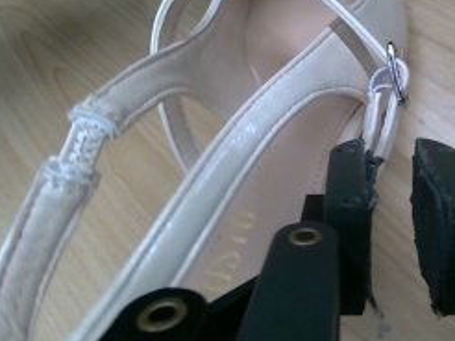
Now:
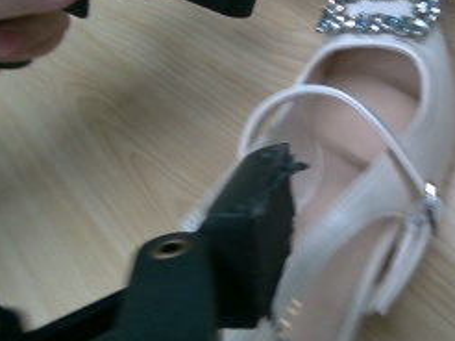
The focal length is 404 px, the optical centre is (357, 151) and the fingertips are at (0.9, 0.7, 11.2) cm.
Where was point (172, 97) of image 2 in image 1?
[106, 8]
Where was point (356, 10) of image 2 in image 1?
out of view
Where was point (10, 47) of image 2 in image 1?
out of view
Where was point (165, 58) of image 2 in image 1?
out of view
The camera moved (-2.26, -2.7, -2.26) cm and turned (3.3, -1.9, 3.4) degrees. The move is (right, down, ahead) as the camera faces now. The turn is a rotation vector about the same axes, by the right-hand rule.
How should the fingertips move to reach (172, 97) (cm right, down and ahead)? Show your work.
Same point in image 1: (106, 8)
Lens distortion: small
Without the rotation = (106, 8) rotated by (-3.3, 1.9, -3.4) degrees = (121, 50)
Parallax in x = 121 - 172 = -51 px
Pixels from centre = 121 - 357 = -236 px
Depth = (focal length × move right - pixels from centre × move ahead) / parallax = (404 × (-2.26) - (-236) × (-2.26)) / (-51) = (-913.04 - 533.36) / (-51) = -1446.4 / (-51) = 28.4 cm
Right of the camera = (x - centre x) × depth / focal length = (172 - 357) × 28.4 / 404 = -13.0 cm
Down from the camera = (y - centre y) × depth / focal length = (97 - 151) × 28.4 / 404 = -3.8 cm
From the fingertips = (right, down, depth) - fingertips = (-13.0, -3.8, 28.4) - (0.9, 0.7, 11.2) = (-13.9, -4.5, 17.2) cm
Between the fingers? no
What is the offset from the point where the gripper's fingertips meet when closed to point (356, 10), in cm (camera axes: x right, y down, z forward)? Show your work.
Same point in image 1: out of view, so can't triangulate
Depth ≈ 19.4 cm
Right of the camera = (x - centre x) × depth / focal length = (356 - 357) × 19.4 / 404 = 0.0 cm
Down from the camera = (y - centre y) × depth / focal length = (10 - 151) × 19.4 / 404 = -6.8 cm
From the fingertips = (right, down, depth) - fingertips = (0.0, -6.8, 19.4) - (0.9, 0.7, 11.2) = (-0.9, -7.5, 8.2) cm
Between the fingers? no
